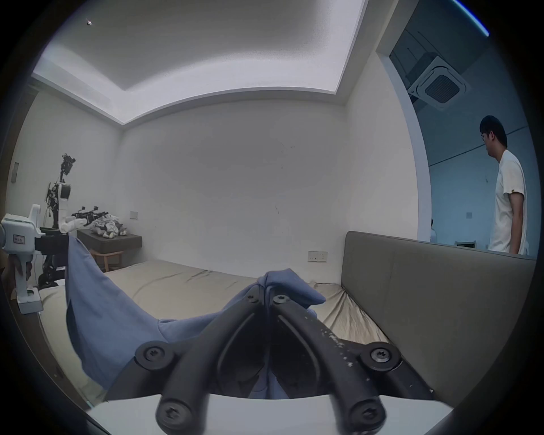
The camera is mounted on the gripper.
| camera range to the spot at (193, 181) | 147.6 centimeters. |
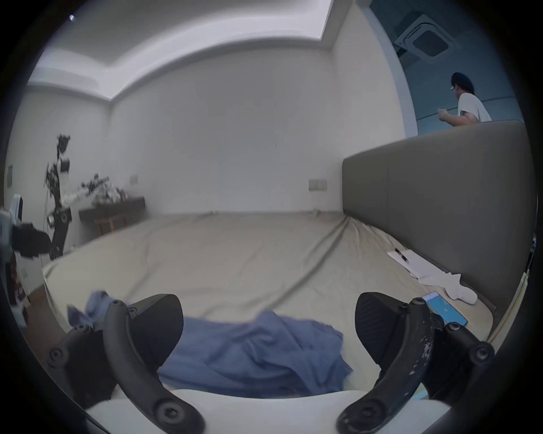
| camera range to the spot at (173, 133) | 137.1 centimeters. |
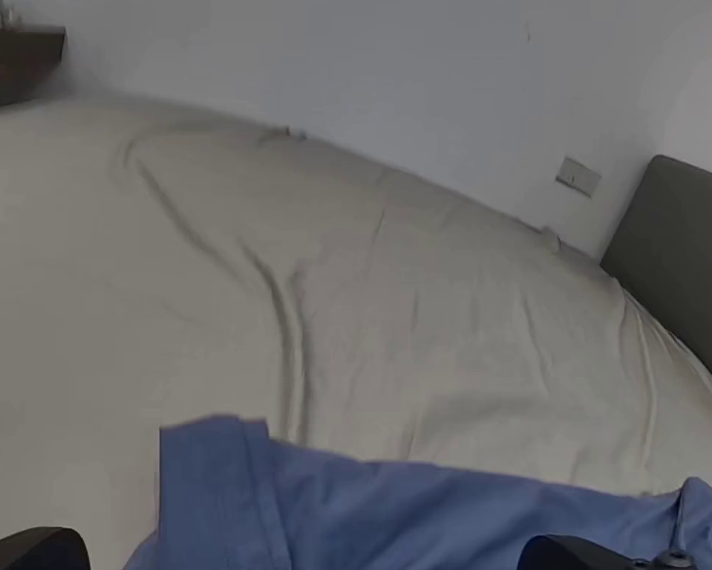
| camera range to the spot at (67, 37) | 116.9 centimeters. |
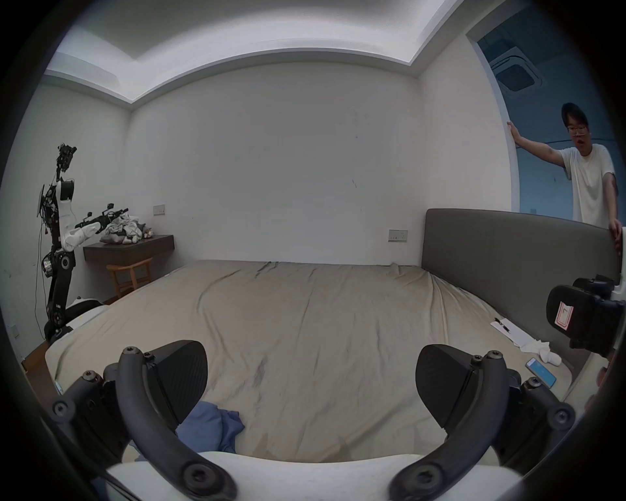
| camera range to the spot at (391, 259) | 146.8 centimeters. |
